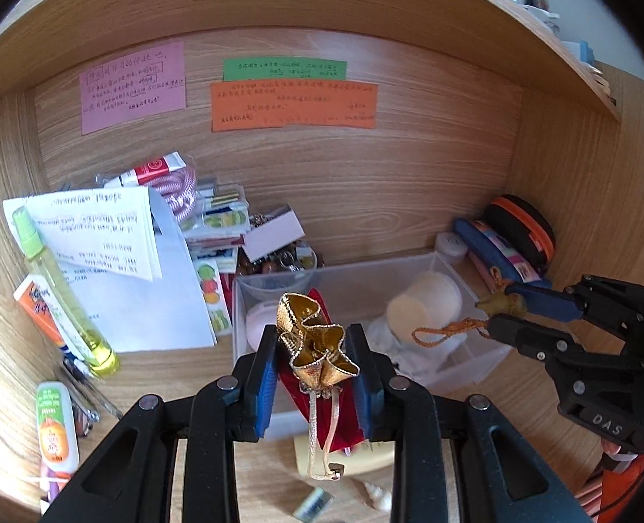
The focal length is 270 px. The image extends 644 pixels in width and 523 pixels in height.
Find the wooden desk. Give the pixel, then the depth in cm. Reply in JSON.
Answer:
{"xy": [511, 402], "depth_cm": 22.7}

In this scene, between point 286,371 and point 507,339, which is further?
point 507,339

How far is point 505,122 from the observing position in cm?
35.7

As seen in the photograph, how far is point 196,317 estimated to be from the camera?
264 millimetres

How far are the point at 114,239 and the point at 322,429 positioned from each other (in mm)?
179

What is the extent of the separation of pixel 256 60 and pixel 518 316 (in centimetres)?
34.3

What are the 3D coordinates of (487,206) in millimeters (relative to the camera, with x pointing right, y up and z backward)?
(339, 113, -464)

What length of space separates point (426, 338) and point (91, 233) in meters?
0.31

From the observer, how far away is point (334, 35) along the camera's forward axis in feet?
0.77

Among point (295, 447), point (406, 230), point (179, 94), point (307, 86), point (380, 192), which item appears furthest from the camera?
point (406, 230)

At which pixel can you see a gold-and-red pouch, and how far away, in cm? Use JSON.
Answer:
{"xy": [315, 345], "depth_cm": 9.6}

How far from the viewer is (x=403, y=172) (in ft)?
1.25

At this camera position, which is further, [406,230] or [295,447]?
[406,230]

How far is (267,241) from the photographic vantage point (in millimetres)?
301

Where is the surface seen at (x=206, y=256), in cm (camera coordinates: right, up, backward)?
(-11.7, 0.5, -25.4)

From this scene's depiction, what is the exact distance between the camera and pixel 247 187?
0.33m

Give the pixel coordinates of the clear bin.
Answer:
[485, 363]

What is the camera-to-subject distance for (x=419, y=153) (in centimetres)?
36.7

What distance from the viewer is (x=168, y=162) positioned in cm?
23.3

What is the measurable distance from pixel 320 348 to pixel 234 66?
303mm
